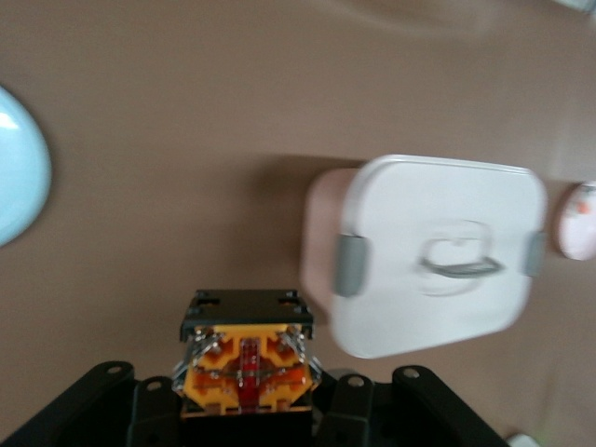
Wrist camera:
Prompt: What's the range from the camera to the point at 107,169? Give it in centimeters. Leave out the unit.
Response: 39.8

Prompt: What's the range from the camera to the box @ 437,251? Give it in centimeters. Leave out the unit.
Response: 43.1

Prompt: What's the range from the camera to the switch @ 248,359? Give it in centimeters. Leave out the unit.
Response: 10.1

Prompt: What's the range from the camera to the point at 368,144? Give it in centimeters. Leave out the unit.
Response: 53.8

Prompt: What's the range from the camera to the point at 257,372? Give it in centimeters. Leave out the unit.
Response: 9.9

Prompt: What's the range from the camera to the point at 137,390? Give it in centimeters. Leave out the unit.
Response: 10.9

